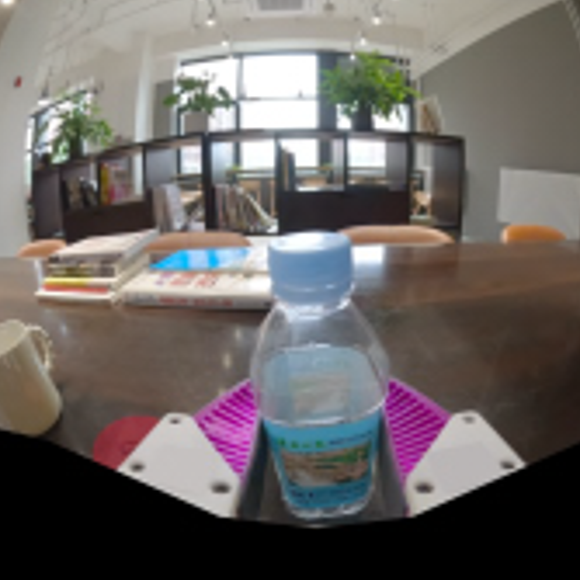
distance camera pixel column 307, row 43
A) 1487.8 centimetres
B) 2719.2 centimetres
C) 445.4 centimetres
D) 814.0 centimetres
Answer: C
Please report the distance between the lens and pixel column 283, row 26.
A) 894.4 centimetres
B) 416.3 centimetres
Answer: B
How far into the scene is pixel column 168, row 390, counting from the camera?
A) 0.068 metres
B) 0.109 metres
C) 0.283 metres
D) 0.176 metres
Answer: C
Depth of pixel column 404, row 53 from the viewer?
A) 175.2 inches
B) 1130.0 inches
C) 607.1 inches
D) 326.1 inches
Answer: A
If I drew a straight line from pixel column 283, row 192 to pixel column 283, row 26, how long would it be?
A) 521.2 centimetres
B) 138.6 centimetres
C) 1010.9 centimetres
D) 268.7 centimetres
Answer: A
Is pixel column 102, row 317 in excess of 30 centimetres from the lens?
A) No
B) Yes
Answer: B
